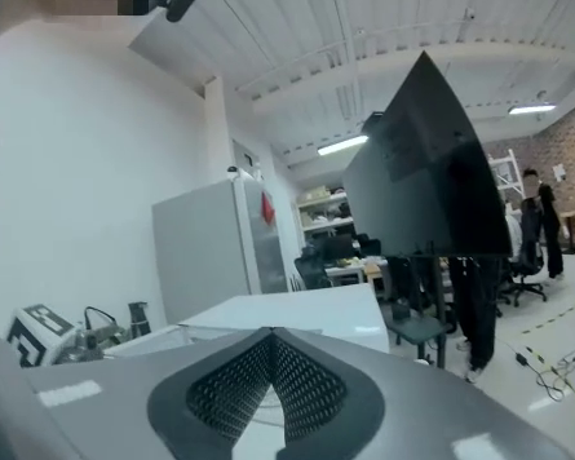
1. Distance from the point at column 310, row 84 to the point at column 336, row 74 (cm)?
approximately 30.6 cm
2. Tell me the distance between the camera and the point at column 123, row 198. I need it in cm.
approximately 86.0 cm
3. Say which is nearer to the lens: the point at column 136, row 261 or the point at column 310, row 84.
the point at column 136, row 261
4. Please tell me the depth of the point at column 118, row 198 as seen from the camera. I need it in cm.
approximately 83.2 cm
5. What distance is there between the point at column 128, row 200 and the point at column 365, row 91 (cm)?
approximately 286.2 cm
